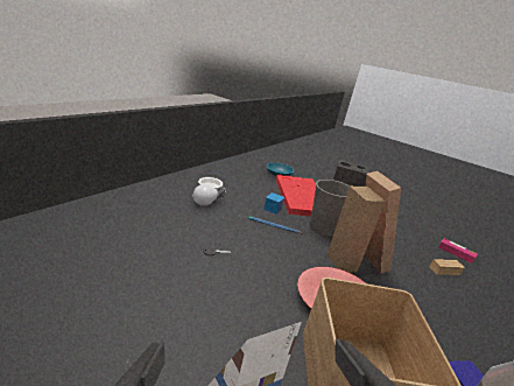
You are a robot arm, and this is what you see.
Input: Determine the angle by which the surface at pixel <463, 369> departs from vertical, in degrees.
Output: 90°
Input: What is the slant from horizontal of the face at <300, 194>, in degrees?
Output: 0°
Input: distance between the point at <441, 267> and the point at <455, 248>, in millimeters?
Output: 124 millimetres
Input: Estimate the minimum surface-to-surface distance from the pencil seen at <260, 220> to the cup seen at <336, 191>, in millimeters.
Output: 35 millimetres
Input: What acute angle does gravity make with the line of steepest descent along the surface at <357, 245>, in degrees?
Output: 0°
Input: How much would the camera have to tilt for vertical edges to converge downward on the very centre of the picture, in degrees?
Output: 65°
